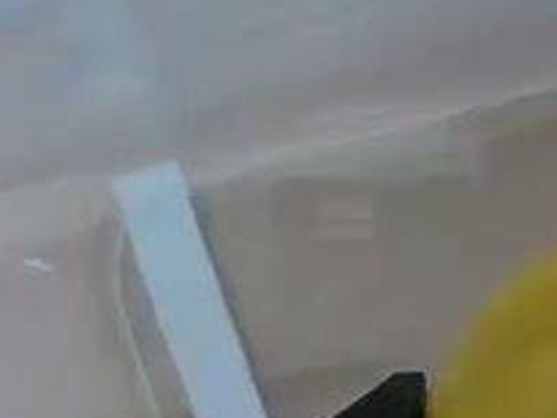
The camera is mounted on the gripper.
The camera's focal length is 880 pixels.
How far off is point x=468, y=120 from whoever took this picture?
133 millimetres
Length of the straight line joining point x=379, y=226 and point x=240, y=14?
38 millimetres
What's the 3D distance point x=468, y=120 to point x=221, y=381?
59 millimetres
